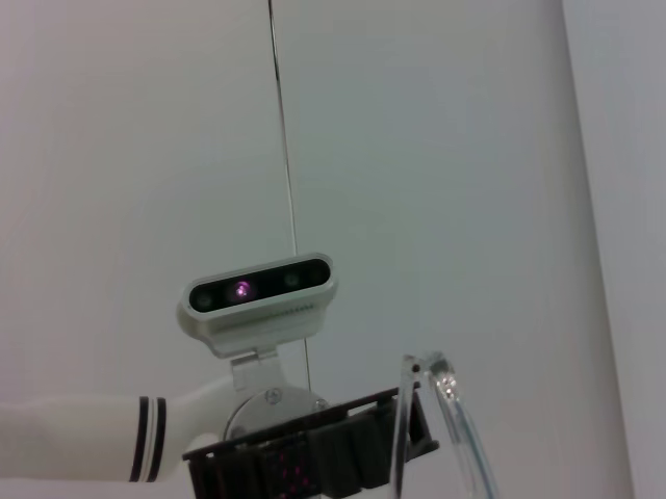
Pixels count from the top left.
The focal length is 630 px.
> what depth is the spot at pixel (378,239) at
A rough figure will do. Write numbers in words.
seven hundred thirty-eight millimetres
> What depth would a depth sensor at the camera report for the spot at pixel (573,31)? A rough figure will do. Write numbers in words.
seven hundred forty-one millimetres
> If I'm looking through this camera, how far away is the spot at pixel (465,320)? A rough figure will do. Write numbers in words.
seven hundred forty-four millimetres
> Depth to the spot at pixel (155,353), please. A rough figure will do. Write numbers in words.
seven hundred seventeen millimetres
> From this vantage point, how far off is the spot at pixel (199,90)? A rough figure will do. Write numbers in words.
seven hundred twenty-eight millimetres
